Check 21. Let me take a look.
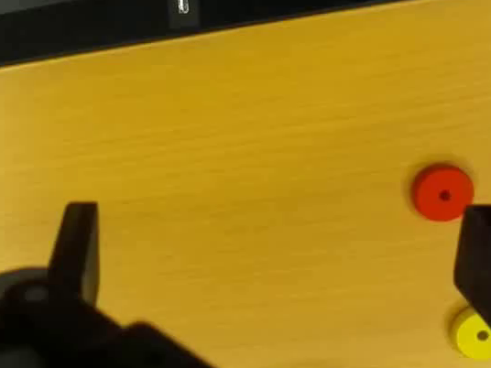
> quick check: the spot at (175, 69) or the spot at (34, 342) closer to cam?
The spot at (34, 342)
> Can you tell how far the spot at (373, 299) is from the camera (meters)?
0.481 metres
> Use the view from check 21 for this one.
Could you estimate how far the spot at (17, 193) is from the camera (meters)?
0.446 metres
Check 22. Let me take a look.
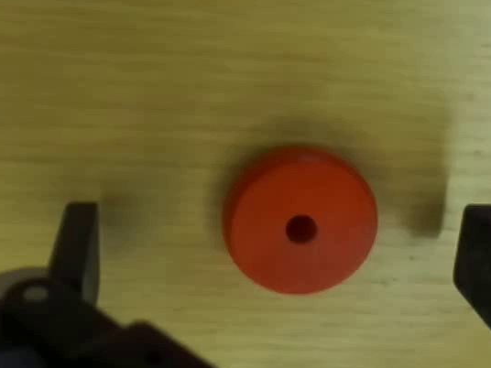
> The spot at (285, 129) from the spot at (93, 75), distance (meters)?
0.048 metres
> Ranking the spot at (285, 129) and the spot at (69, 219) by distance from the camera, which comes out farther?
The spot at (285, 129)
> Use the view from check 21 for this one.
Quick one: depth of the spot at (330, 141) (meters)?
0.444 metres
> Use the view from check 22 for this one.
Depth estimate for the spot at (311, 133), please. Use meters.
0.166 metres
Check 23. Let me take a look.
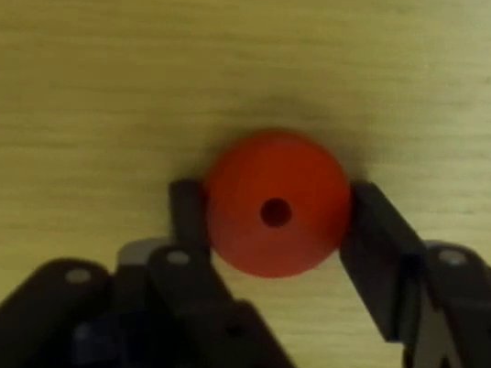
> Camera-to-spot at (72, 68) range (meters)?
0.153 metres
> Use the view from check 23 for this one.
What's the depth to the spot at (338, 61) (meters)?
0.163 metres
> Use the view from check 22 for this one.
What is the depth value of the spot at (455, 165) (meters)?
0.175 metres
